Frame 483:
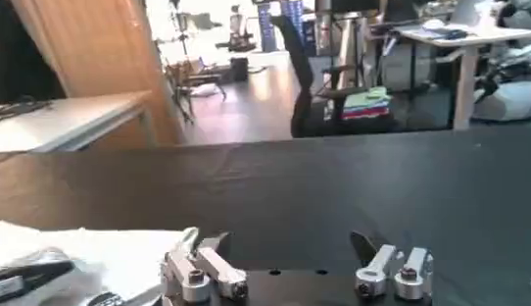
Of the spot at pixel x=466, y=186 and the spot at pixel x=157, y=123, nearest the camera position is the spot at pixel x=466, y=186.
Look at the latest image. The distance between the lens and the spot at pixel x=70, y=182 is 60.9 cm.
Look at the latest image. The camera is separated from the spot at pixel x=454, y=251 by 31.0 cm.
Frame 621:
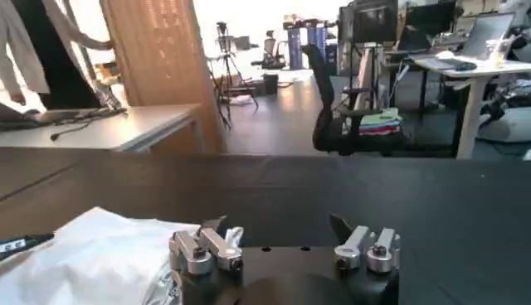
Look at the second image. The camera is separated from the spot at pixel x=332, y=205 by 46.9 cm.
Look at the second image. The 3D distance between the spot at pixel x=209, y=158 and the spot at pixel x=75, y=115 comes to 116.3 cm.
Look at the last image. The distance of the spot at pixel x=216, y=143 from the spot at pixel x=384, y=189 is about 105.8 cm.
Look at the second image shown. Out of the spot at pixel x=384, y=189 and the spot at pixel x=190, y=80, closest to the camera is the spot at pixel x=384, y=189.
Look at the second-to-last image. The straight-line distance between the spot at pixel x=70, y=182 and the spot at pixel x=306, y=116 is 128.2 cm.
